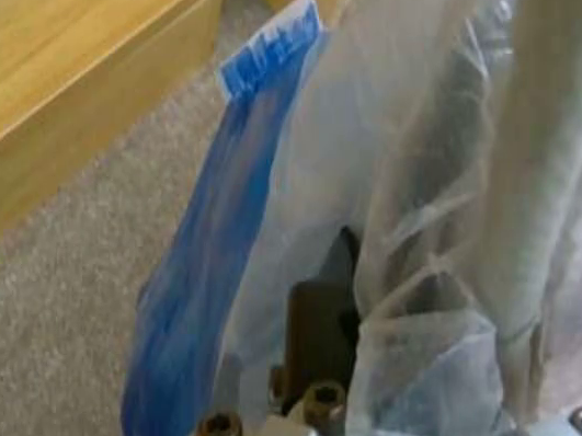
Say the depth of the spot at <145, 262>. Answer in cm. 39.5
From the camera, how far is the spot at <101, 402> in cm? 35.5
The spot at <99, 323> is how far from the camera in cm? 37.1
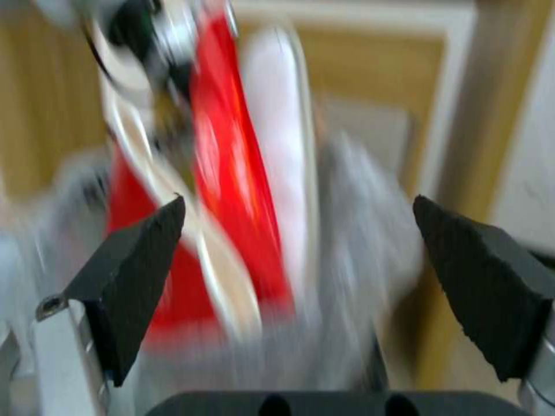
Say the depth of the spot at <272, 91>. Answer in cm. 26.0
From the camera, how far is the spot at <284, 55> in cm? 25.9
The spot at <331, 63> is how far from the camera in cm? 47.9
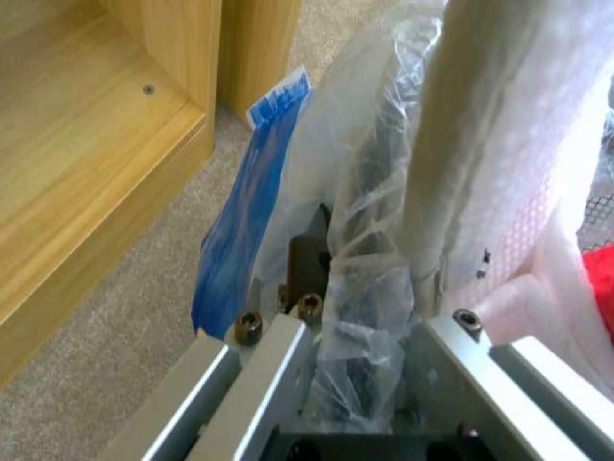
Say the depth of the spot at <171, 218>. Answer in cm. 45.2
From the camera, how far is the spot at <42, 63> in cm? 37.7
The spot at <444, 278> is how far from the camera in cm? 10.5
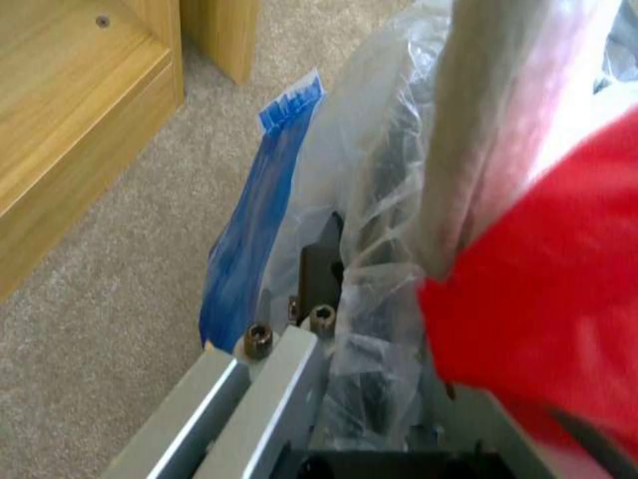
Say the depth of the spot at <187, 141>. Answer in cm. 46.4
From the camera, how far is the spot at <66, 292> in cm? 36.0
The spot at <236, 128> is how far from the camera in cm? 50.3
